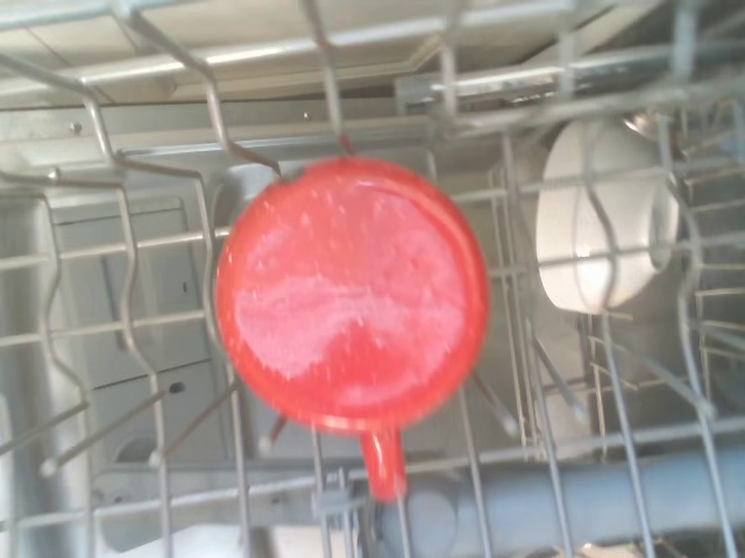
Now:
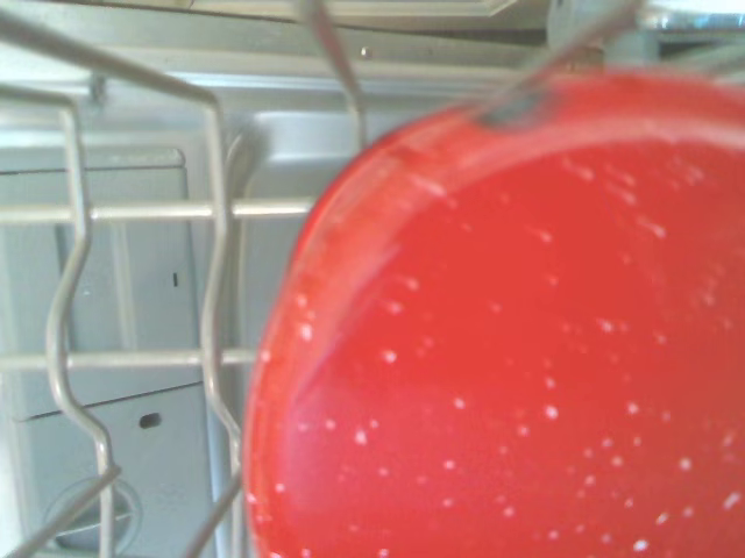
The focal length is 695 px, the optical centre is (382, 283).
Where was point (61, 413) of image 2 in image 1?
[113, 383]
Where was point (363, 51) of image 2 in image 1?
[305, 115]
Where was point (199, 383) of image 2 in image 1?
[209, 358]
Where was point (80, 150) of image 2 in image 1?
[113, 204]
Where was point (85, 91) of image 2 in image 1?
[112, 165]
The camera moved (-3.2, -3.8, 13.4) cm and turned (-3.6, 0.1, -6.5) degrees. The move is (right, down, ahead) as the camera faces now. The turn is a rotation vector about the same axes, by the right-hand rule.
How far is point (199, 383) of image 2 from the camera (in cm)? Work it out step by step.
Match in image 1: (209, 358)
Lens distortion: small
Without the rotation = (209, 358) rotated by (3.6, -0.1, 6.5) degrees = (204, 294)
Shift in y = 294 − 383 = -89 px
Pixels from centre = 294 − 283 = 11 px
Depth = (focal length × move down − pixels from centre × move ahead) ÷ shift = (695 × (-3.8) − 11 × 13.4) ÷ (-89) = (-2641 − 147.4) ÷ (-89) = -2788.4 ÷ (-89) = 31.3 cm
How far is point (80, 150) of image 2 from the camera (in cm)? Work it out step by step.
Match in image 1: (113, 204)
Lens distortion: small
Without the rotation = (113, 204) rotated by (3.6, -0.1, 6.5) degrees = (122, 129)
Shift in x = 122 − 80 = 42 px
Pixels from centre = 122 − 382 = -260 px
Depth = (focal length × move right − pixels from centre × move ahead) ÷ shift = (695 × (-3.2) − (-260) × 13.4) ÷ 42 = (-2224 − (-3484)) ÷ 42 = 1260 ÷ 42 = 30.0 cm
